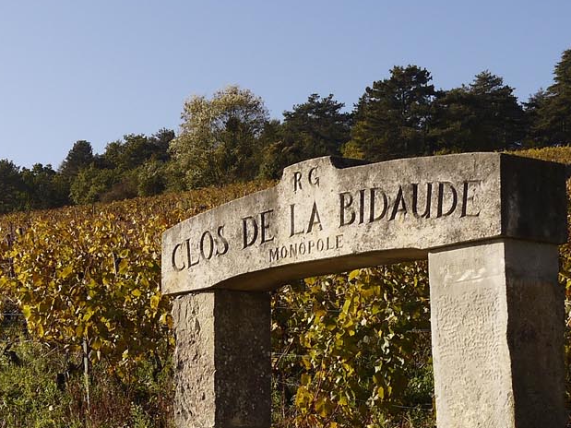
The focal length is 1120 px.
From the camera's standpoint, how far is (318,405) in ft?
28.3

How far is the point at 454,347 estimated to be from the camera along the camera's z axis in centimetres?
352

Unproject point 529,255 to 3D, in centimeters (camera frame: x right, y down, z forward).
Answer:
(75, 13, 347)

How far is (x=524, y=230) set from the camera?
11.2 feet

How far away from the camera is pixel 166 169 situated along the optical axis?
48.7 metres

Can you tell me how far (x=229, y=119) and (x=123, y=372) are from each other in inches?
1871

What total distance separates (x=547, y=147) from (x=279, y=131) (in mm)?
12873

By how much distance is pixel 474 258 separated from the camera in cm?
349

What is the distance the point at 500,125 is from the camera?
46.9 meters

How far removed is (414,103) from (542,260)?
44.8 meters

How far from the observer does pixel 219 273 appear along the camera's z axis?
4516 mm

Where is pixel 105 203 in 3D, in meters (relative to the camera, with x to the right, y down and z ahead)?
(-6.62, -0.37, 41.26)

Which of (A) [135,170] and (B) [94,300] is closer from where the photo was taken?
(B) [94,300]

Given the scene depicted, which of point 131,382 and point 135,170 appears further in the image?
point 135,170

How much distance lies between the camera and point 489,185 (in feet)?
11.2

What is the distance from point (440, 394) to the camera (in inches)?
140

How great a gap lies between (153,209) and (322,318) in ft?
61.9

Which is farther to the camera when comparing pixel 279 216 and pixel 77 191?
pixel 77 191

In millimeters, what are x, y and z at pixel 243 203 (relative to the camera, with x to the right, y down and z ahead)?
(-167, -39, 4387)

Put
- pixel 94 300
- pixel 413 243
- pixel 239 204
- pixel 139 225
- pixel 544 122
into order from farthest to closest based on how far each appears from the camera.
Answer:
pixel 544 122, pixel 139 225, pixel 94 300, pixel 239 204, pixel 413 243

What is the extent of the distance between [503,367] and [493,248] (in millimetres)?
364

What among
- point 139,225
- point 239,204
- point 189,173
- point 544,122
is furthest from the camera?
point 544,122

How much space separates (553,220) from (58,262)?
9.57 meters
